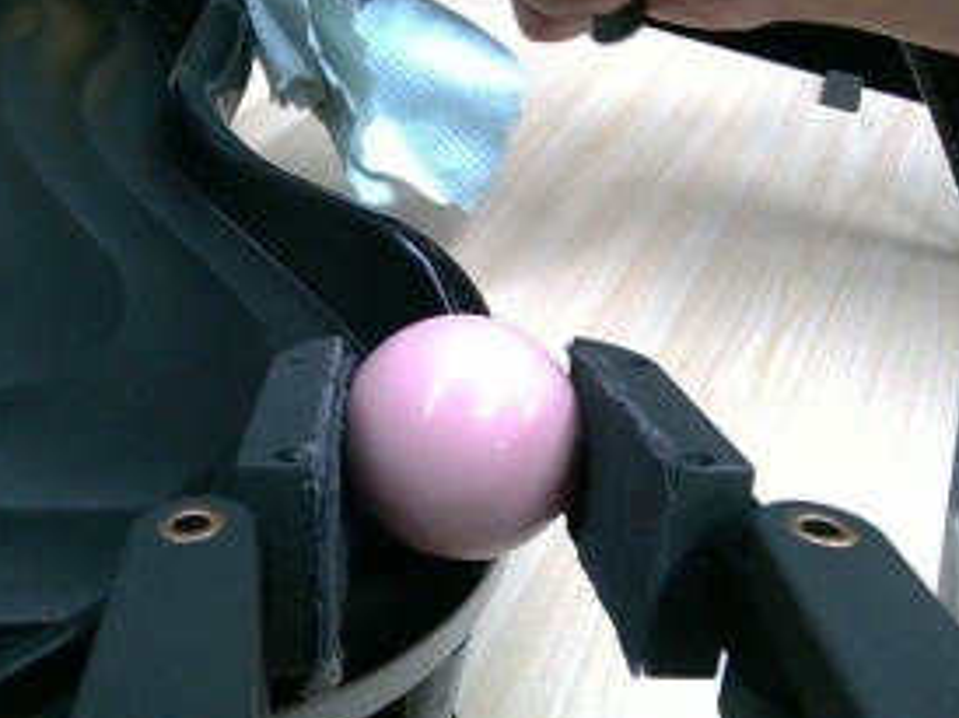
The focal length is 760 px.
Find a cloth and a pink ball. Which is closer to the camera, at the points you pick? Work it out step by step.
Cloth: pixel (400, 75), depth ≈ 26.1 cm
Pink ball: pixel (460, 422), depth ≈ 8.4 cm
Compare the depths: 8.4 < 26.1
Closer to the camera: pink ball
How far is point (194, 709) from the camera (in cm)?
4.9
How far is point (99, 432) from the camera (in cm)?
13.0
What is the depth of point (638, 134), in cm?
41.0
